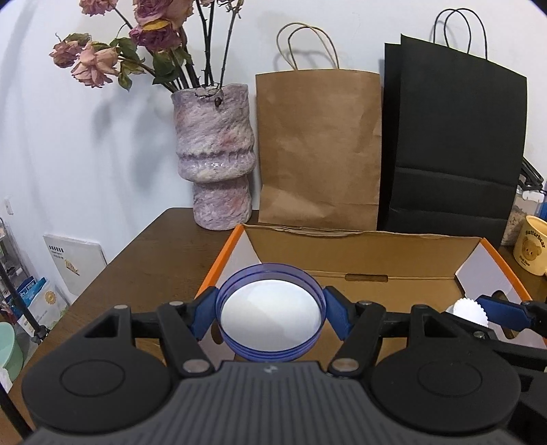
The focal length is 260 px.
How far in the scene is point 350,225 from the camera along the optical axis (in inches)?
16.32

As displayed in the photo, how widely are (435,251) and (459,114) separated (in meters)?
0.21

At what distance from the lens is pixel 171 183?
0.55 metres

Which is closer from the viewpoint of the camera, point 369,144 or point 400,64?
point 400,64

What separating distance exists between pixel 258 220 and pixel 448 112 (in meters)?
0.38

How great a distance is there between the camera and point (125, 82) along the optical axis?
29.2 centimetres

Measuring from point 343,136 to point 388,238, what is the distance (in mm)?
178

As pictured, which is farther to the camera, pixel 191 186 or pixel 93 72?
pixel 191 186

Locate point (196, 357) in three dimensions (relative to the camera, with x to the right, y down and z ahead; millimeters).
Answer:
(-21, 36, 63)

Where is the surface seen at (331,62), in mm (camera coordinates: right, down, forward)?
(105, -289, 368)

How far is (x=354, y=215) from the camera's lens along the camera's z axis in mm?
409

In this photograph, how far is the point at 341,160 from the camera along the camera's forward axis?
383mm

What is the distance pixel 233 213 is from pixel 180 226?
0.379 feet

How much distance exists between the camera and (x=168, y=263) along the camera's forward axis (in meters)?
0.36

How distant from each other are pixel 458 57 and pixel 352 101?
0.20m

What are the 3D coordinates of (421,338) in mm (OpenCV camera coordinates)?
(49, 36, 68)

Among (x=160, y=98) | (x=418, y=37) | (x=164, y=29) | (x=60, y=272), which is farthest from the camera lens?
(x=60, y=272)

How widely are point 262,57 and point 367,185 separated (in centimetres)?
29.2

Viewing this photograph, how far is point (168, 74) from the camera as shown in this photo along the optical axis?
1.049ft

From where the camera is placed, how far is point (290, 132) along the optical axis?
0.39 m

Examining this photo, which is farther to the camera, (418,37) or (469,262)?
(418,37)

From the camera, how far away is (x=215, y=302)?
13.0 cm

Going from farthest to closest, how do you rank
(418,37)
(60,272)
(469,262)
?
(60,272)
(418,37)
(469,262)
